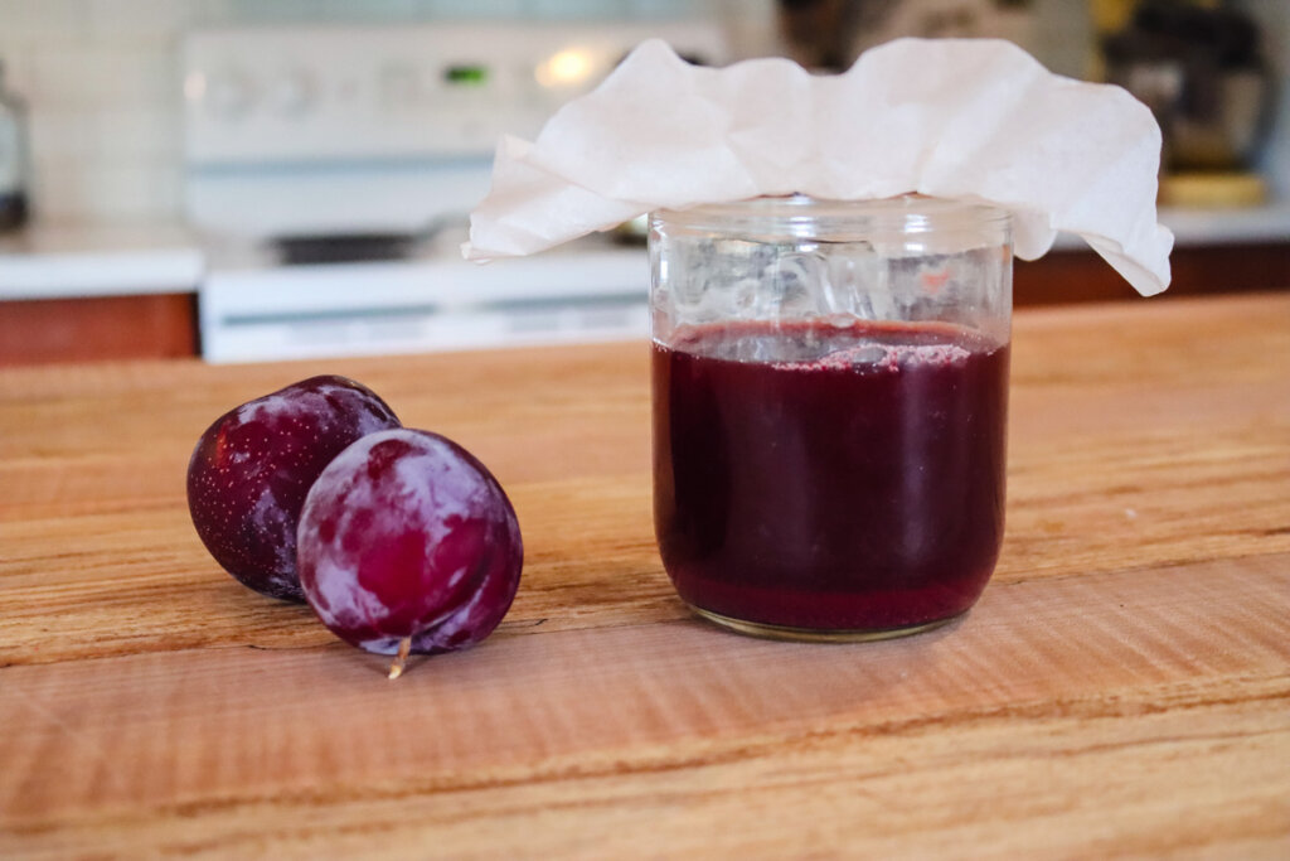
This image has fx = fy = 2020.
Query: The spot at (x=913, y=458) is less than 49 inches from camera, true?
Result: Yes.
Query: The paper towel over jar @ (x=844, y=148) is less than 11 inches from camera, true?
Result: No.
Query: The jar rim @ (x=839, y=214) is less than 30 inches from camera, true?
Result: Yes.
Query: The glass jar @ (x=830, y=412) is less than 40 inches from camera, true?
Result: Yes.
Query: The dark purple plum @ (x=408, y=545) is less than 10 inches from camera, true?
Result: No.
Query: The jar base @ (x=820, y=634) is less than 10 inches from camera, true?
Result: No.
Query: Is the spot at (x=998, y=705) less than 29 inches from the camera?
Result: Yes.
